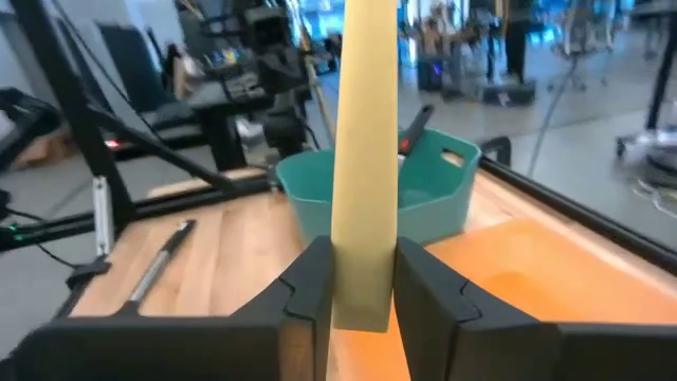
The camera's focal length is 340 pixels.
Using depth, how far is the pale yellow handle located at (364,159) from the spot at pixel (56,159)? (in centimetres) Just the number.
475
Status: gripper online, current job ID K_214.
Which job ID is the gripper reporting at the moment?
The current job ID is K_214.
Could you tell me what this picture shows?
A dark gripper holds a long pale yellow object above a wooden table with a green bin and a flat orange surface, with a blurry workspace behind.
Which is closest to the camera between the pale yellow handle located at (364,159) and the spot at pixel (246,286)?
pale yellow handle located at (364,159)
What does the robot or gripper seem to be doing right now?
Holding a long, flat object
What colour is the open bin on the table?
Teal green
